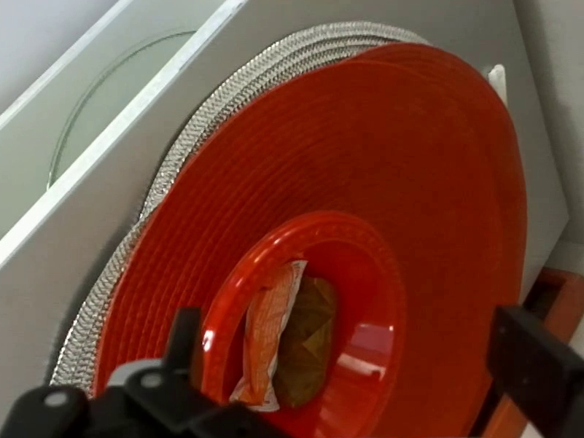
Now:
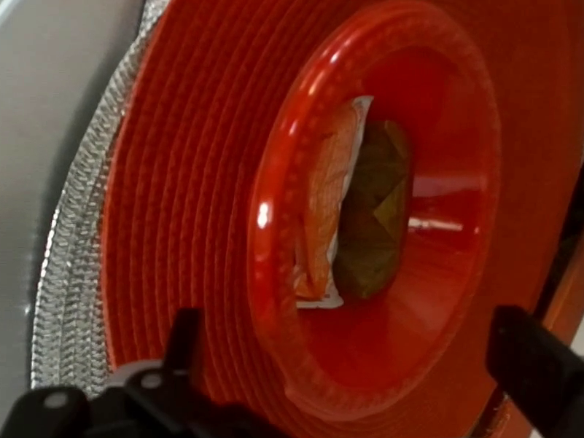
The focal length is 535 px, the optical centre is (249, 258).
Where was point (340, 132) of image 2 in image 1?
[278, 286]
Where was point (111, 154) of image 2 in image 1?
[111, 296]
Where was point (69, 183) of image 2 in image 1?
[80, 314]
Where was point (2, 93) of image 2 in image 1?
[45, 256]
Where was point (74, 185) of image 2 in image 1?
[83, 316]
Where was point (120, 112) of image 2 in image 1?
[121, 269]
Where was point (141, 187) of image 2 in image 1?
[129, 320]
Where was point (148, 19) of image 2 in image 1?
[147, 207]
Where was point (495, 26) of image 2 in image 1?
[426, 197]
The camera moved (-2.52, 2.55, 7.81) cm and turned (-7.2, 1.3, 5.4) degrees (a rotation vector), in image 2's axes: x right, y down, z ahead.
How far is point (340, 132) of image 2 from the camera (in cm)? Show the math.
Match in image 1: (278, 286)
Lens distortion: small
With the camera's turn undone = (278, 286) rotated by (7.2, -1.3, -5.4) degrees = (265, 216)
Disparity in y = 216 - 132 = 84 px
Pixels from centre = 216 - 258 = -42 px
Depth = (focal length * move down - pixels from centre * move ahead) / disparity = (535 * 2.55 - (-42) * 7.81) / 84 = (1364.25 - (-328.02)) / 84 = 1692.27 / 84 = 20.1 cm
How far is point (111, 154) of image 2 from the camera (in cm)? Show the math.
Match in image 1: (111, 296)
Lens distortion: small
With the camera's turn undone = (111, 296) rotated by (7.2, -1.3, -5.4) degrees = (99, 242)
Disparity in y = 242 - 154 = 88 px
Pixels from centre = 242 - 258 = -16 px
Depth = (focal length * move down - pixels from centre * move ahead) / disparity = (535 * 2.55 - (-16) * 7.81) / 88 = (1364.25 - (-124.96)) / 88 = 1489.21 / 88 = 16.9 cm
